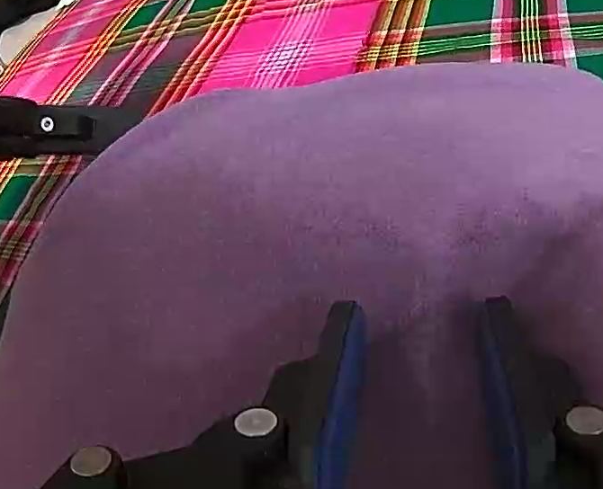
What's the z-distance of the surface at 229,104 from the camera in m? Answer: 0.185
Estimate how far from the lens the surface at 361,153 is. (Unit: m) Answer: 0.153
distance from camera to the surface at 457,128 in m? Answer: 0.149
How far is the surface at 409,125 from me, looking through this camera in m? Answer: 0.155
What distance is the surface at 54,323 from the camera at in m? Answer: 0.153
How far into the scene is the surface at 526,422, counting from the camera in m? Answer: 0.077
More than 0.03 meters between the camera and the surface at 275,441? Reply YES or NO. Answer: YES
